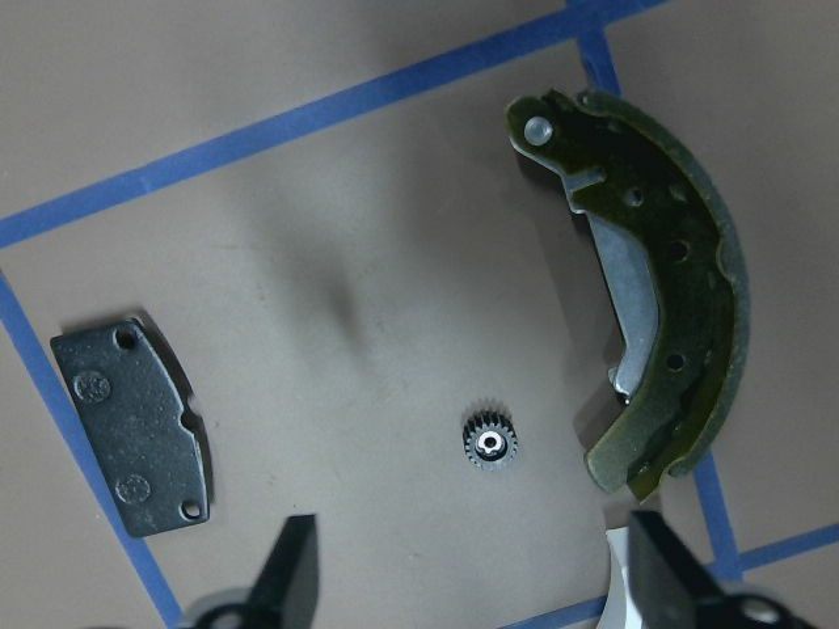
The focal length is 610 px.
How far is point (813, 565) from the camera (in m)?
0.271
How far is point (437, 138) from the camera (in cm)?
22.4
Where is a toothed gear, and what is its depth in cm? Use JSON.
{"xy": [490, 444], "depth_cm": 25.1}
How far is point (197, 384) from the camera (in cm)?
24.6
